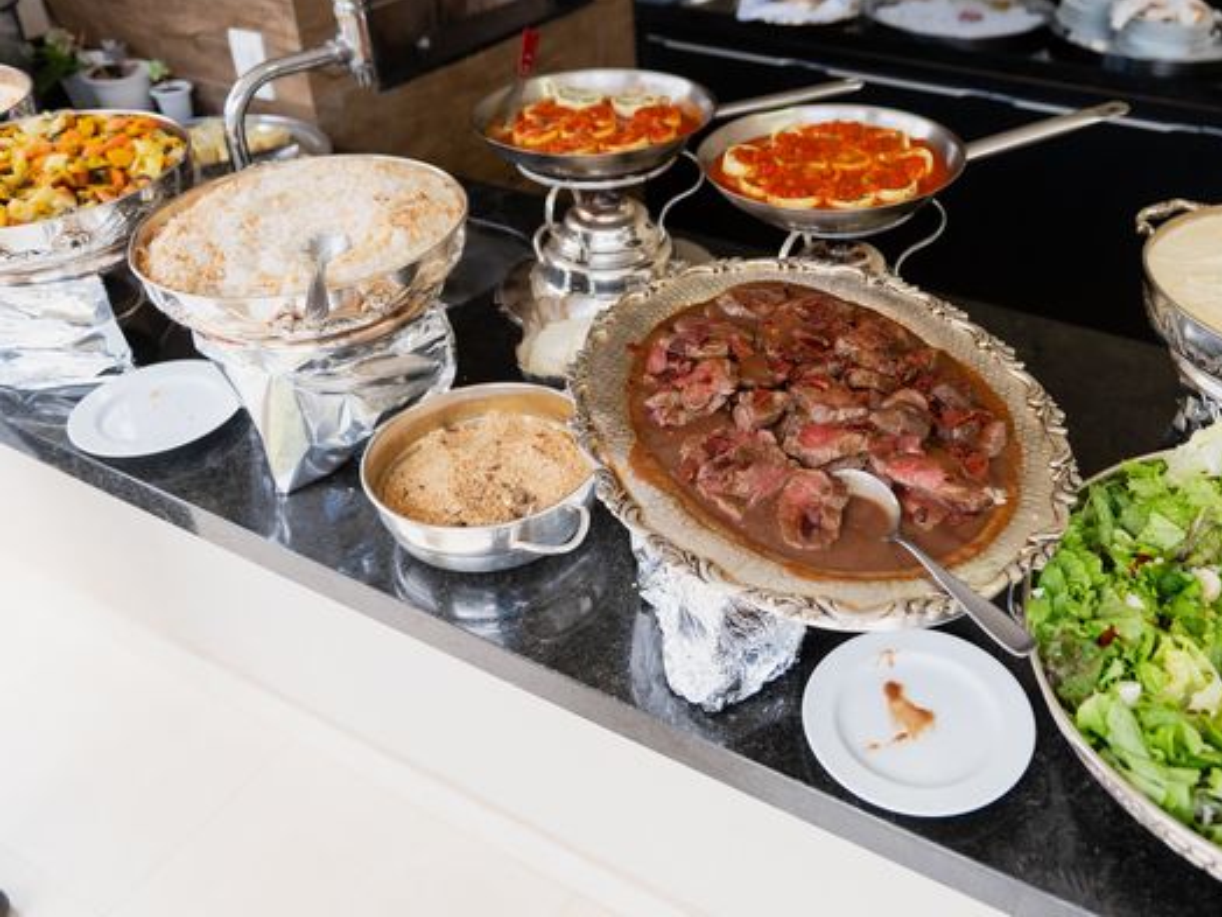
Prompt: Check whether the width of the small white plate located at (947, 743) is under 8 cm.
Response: No.

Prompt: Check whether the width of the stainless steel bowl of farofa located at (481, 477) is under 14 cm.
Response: No.

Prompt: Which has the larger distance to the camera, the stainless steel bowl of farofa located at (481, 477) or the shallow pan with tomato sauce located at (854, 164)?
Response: shallow pan with tomato sauce

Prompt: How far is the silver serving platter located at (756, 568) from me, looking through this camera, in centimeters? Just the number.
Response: 103.4

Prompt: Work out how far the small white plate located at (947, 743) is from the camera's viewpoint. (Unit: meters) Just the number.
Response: 1.063

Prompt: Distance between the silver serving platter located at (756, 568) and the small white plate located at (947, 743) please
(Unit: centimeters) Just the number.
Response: 19.3

